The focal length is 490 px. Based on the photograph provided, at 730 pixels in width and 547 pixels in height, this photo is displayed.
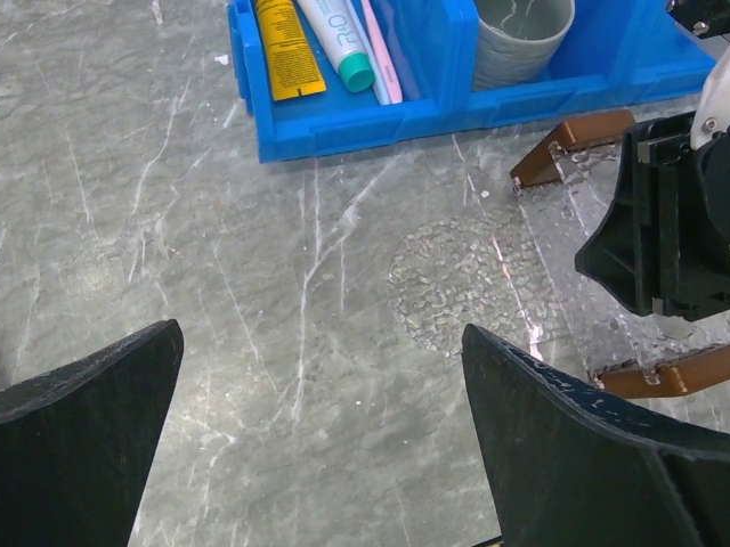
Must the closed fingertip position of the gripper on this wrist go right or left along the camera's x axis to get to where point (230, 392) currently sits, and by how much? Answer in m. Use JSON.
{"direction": "left", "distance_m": 0.083}

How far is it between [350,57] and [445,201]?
14.5 centimetres

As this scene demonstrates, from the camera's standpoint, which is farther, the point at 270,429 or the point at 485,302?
the point at 485,302

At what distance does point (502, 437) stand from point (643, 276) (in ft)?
0.624

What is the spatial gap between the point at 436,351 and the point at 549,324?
0.099 metres

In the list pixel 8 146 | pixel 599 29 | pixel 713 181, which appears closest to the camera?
pixel 713 181

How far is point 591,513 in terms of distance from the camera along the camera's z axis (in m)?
0.075

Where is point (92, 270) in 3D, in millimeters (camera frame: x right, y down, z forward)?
(-204, -2, 358)

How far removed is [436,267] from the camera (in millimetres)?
405

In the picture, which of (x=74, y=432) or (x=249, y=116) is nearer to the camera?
(x=74, y=432)

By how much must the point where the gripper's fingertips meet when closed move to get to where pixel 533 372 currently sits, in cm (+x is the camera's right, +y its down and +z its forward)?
(4.9, 0.2, -4.5)

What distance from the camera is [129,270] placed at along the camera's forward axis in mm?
362

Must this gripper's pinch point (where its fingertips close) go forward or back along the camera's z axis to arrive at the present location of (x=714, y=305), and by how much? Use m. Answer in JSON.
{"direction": "forward", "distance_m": 0.102}

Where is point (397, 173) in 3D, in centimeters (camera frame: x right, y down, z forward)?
(2.7, -8.5, 42.5)

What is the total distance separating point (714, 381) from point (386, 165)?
10.92 inches

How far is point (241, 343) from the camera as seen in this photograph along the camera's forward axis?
1.185ft

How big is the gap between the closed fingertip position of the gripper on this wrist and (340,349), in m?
0.227

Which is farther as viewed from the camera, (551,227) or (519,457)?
(551,227)

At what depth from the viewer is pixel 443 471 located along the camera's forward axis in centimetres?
36.0

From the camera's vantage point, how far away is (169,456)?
331 mm

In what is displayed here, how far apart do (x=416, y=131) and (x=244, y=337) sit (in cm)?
21.2

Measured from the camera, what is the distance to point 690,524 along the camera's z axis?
0.058 meters

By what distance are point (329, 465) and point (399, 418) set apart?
61 mm

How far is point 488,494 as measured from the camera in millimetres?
360

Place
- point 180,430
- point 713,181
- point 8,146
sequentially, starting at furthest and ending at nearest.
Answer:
point 8,146 → point 180,430 → point 713,181

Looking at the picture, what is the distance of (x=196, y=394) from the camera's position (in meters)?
0.346

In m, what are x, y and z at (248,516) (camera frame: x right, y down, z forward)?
(-0.080, 0.166, 0.329)
